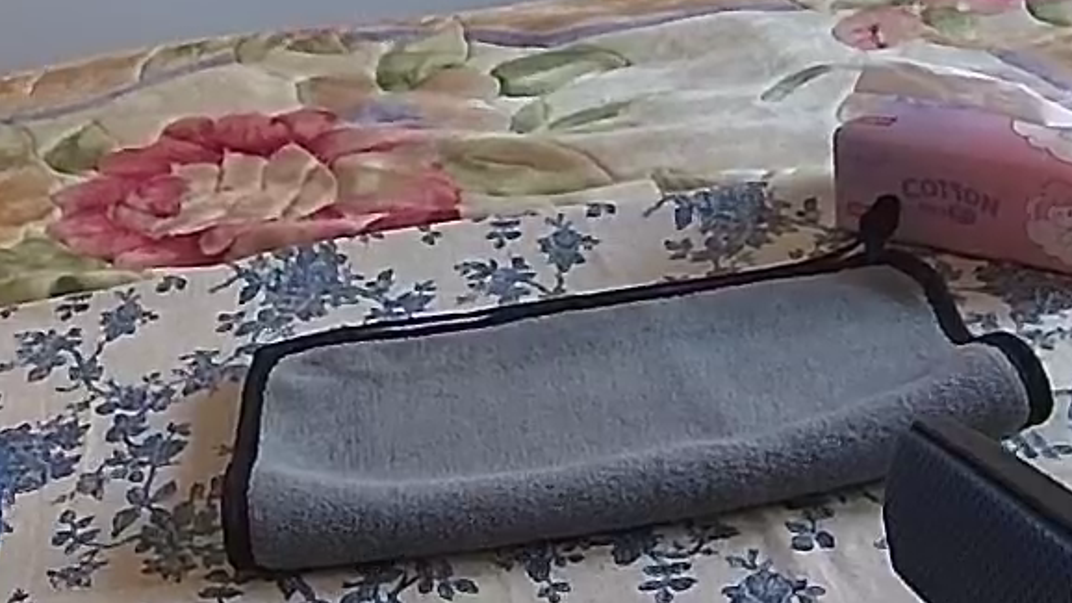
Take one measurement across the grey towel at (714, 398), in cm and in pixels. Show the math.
True size ~ 30.2 cm
Opposite edges: (232, 467), (1029, 354)
Size in pixels = sqrt((1029 - 232)**2 + (467 - 354)**2) = 805 px
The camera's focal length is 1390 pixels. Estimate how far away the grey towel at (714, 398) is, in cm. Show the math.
Distance from the camera = focal length * true size / size in pixels = 1390 * 30.2 / 805 = 52.1 cm
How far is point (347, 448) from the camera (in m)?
0.527
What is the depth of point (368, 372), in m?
0.592
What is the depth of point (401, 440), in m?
0.533
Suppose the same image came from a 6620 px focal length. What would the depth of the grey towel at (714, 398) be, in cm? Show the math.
Distance from the camera = focal length * true size / size in pixels = 6620 * 30.2 / 805 = 248.4 cm
